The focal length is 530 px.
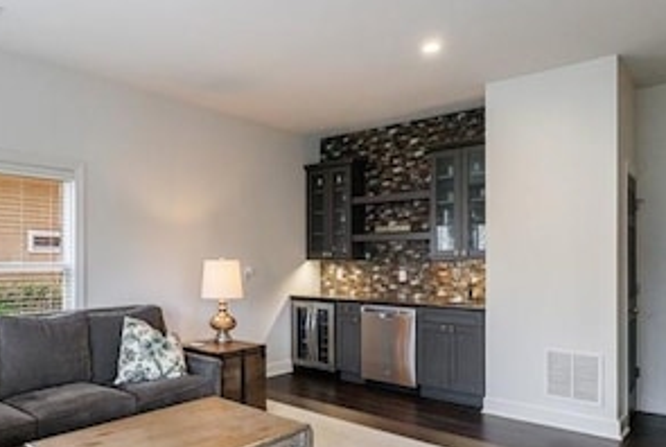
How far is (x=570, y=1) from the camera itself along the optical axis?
3.46 metres

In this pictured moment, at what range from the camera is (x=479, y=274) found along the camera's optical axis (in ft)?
18.7

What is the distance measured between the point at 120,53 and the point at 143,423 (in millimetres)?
2583

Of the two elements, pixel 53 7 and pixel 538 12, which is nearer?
pixel 53 7

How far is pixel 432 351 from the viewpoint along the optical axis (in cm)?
525

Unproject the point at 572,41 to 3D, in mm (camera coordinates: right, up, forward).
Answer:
(1510, 1207, 4117)

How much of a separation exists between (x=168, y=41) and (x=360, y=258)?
3511 mm

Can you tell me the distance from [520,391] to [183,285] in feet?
9.78

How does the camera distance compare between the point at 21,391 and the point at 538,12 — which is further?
the point at 538,12

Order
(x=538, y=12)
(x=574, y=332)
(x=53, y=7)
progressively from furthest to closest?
(x=574, y=332)
(x=538, y=12)
(x=53, y=7)

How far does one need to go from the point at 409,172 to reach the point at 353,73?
194cm

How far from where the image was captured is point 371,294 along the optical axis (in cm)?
635

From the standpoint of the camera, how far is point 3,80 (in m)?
3.43

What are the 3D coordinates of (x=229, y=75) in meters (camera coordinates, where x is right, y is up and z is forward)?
(-0.89, 1.18, 4.27)

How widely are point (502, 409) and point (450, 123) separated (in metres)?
2.82

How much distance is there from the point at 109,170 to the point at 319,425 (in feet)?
8.67

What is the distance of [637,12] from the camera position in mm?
3700

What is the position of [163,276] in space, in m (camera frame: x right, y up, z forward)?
(-1.56, -0.48, 4.55)

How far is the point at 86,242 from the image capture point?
3.91m

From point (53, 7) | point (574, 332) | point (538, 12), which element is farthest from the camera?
point (574, 332)

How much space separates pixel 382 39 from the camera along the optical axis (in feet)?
12.5

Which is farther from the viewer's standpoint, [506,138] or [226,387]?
[506,138]

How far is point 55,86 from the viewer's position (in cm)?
378
